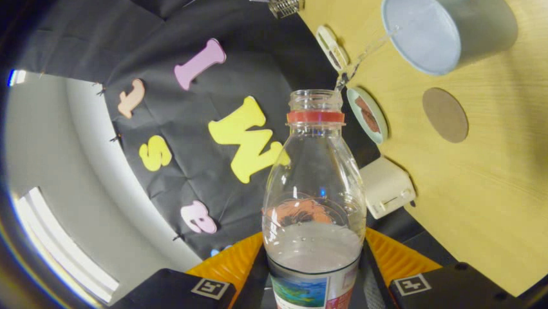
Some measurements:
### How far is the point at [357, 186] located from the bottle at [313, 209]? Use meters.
0.026 m.

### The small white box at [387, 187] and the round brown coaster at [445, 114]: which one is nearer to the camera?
The round brown coaster.

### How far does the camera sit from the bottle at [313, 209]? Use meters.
0.094 m.

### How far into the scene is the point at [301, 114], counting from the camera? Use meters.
0.099 m.

